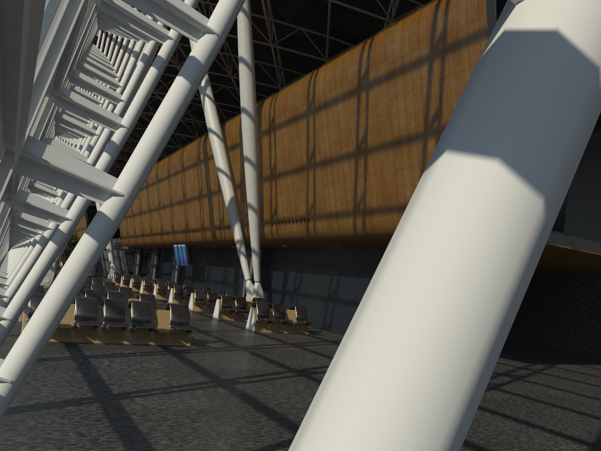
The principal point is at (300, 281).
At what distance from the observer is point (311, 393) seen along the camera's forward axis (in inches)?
304

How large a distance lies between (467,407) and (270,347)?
12.1 meters

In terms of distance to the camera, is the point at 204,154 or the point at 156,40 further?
the point at 204,154

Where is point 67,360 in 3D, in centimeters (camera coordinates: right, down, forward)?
(-372, 126, 828)

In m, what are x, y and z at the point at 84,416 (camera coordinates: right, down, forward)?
(-2.26, 1.42, 5.43)

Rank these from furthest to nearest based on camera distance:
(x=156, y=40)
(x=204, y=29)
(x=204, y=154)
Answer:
(x=204, y=154) > (x=156, y=40) > (x=204, y=29)

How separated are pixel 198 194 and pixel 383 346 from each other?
1045 inches

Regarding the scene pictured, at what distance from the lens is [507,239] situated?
448 mm

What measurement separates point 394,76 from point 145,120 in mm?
51023

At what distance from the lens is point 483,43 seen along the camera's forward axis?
10182mm

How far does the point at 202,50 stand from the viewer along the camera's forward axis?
3.05m

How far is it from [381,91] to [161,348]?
8210 mm

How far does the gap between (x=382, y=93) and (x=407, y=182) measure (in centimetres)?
239

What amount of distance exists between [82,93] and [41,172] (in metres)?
14.2

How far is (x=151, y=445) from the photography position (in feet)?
15.7

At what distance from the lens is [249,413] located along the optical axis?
626 centimetres

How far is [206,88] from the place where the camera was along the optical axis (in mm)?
21605

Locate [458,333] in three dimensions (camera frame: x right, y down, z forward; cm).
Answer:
(13, 4, 43)

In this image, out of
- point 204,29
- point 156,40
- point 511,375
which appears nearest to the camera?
point 204,29

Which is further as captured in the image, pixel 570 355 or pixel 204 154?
pixel 204 154

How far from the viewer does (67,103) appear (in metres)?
5.20

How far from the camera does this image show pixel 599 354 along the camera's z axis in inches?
810

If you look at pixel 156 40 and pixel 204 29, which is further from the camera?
pixel 156 40
